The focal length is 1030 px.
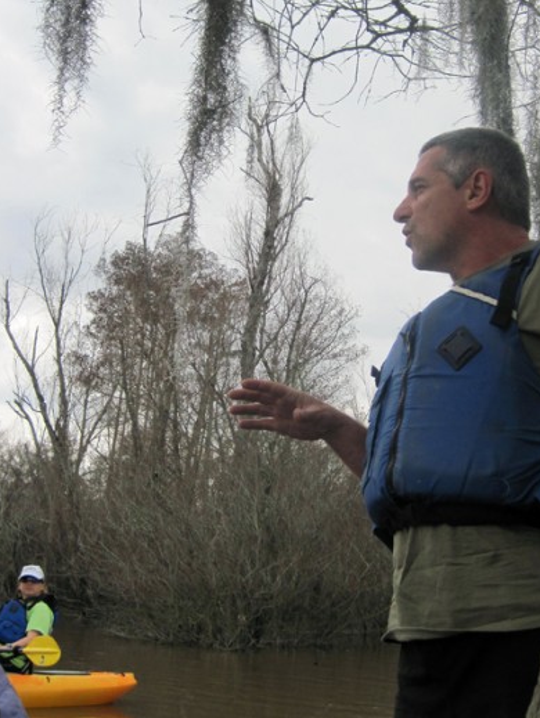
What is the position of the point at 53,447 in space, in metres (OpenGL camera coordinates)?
(-5.24, -2.14, -25.12)

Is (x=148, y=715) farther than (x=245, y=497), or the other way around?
(x=245, y=497)

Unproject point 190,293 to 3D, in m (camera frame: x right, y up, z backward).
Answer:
(-0.20, 0.16, -2.55)

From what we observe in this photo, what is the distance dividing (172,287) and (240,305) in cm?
967

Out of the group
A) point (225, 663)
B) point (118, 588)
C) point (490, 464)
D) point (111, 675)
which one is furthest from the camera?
point (118, 588)

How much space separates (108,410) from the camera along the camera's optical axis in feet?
81.0

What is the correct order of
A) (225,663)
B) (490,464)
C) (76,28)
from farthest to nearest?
(225,663) → (76,28) → (490,464)

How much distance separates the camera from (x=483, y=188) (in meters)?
2.23

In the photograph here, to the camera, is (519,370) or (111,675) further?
(111,675)

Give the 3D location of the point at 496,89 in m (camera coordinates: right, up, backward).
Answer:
(0.60, 0.72, -2.70)

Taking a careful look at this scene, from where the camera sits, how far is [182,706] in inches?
490

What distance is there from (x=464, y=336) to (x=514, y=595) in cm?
48

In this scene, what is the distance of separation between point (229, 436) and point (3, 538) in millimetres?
8202

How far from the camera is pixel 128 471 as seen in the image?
20980mm

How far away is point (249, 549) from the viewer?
59.6ft

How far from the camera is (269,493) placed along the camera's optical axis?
18.6 m

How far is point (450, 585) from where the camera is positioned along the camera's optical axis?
6.09 feet

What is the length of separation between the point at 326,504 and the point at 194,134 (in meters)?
16.7

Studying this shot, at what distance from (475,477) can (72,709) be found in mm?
10888

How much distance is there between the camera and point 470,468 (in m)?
1.84

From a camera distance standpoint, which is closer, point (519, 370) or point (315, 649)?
point (519, 370)

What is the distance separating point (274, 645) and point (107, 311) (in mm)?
10772

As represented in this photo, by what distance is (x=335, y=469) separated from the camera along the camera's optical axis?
19.3 metres
